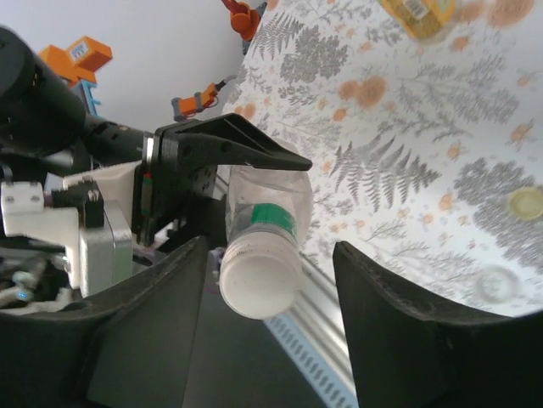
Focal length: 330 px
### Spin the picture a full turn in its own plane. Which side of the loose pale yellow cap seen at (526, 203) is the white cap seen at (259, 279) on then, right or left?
left

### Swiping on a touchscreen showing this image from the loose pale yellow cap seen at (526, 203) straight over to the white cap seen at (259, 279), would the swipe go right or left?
left

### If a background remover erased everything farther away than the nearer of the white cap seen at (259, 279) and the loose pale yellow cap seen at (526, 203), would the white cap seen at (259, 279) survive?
yes

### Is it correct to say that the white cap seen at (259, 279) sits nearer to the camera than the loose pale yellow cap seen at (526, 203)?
yes

